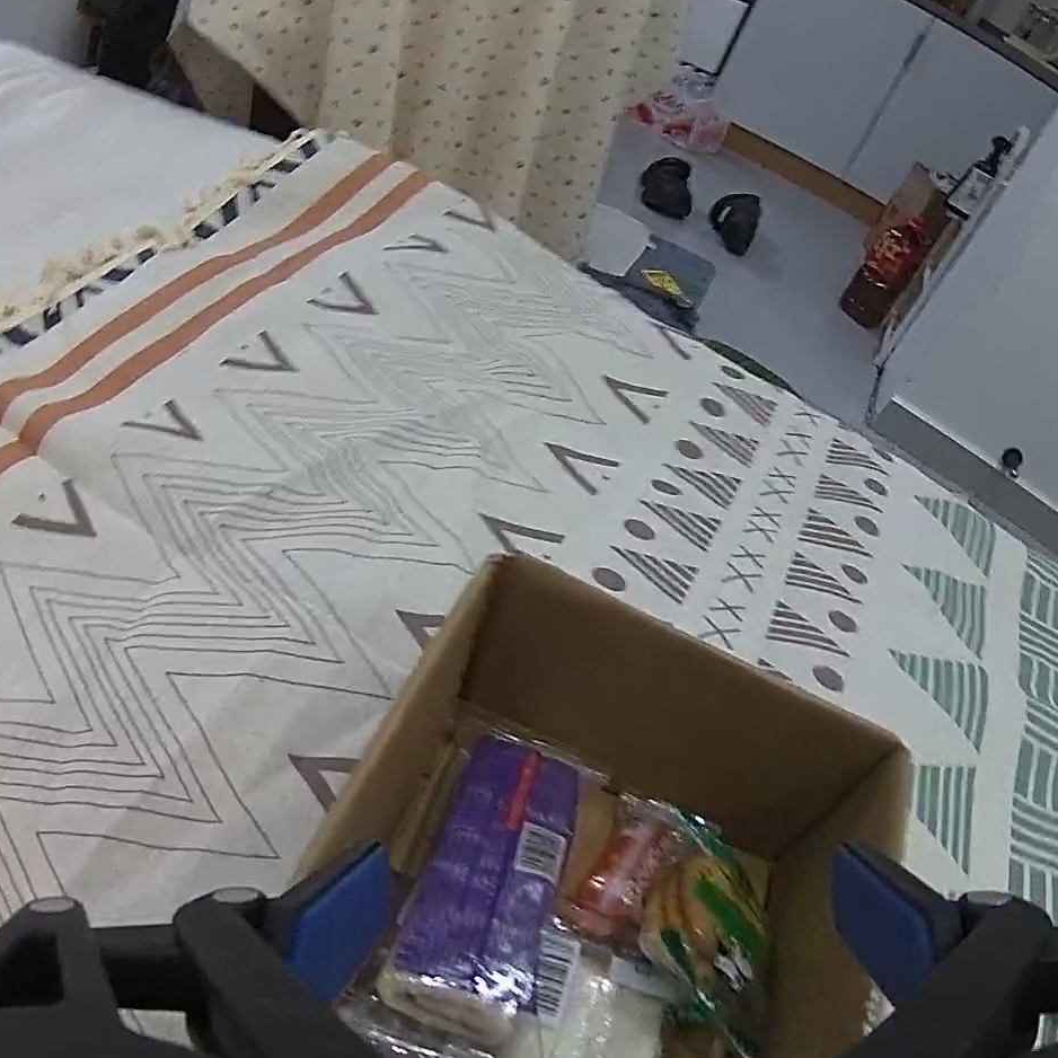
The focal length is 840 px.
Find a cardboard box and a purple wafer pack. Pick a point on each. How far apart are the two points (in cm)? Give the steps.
Cardboard box: pixel (534, 650), depth ≈ 28.7 cm
Purple wafer pack: pixel (477, 910), depth ≈ 24.0 cm
Difference in the image plane ≈ 7.9 cm
Depth difference = 28.7 - 24.0 = 4.7 cm
Distance = √(difference in the image plane² + depth difference²) = √(7.9² + 4.7²) = 9.2 cm
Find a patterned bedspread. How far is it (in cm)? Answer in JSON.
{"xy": [95, 615], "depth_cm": 30.2}
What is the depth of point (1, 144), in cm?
46.7
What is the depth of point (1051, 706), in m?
0.482
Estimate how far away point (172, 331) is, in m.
0.417
